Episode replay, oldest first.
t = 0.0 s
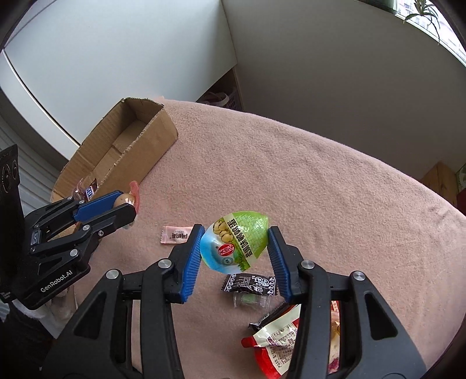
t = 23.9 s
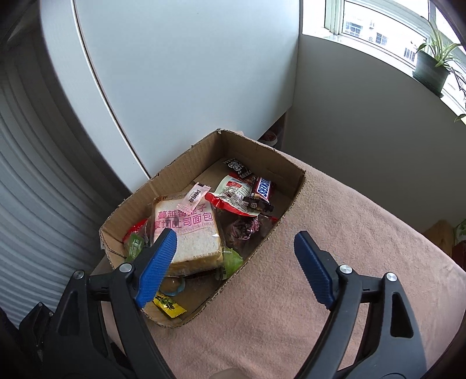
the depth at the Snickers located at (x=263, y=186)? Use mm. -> 243 millimetres
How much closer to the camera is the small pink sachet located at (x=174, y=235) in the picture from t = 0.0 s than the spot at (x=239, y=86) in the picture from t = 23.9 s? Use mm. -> 153 millimetres
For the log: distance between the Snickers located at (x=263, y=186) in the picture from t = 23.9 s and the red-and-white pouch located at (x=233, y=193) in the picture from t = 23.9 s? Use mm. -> 43 millimetres
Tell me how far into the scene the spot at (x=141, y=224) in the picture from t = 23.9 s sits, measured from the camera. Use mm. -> 234 millimetres
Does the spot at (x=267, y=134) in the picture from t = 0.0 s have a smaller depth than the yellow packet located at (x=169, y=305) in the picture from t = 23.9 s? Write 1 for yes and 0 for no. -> 0
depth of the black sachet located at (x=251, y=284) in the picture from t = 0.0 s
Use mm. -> 144 millimetres
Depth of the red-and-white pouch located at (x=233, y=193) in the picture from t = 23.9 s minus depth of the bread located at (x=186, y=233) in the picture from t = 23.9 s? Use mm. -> 45 millimetres
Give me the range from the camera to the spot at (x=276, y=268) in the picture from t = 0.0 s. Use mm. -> 89 millimetres
